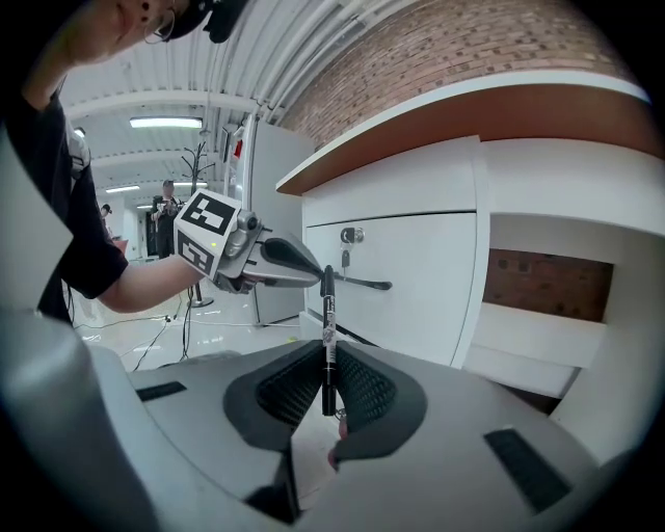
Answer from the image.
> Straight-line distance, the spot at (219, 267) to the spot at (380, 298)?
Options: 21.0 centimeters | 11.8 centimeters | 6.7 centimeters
21.0 centimeters
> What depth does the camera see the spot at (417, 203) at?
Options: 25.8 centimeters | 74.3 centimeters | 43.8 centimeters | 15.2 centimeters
15.2 centimeters
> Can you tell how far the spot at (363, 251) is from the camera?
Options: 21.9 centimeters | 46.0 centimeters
21.9 centimeters
